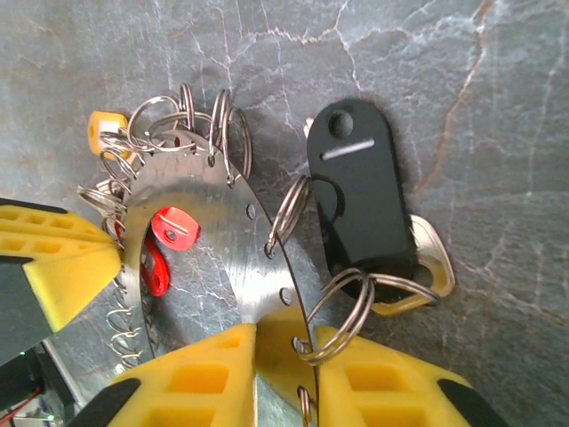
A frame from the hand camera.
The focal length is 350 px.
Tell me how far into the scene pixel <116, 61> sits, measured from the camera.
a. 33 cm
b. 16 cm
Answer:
b.
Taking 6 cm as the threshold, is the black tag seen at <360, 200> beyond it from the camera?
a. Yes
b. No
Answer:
a.
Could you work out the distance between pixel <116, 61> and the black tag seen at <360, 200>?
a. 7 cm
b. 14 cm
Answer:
b.
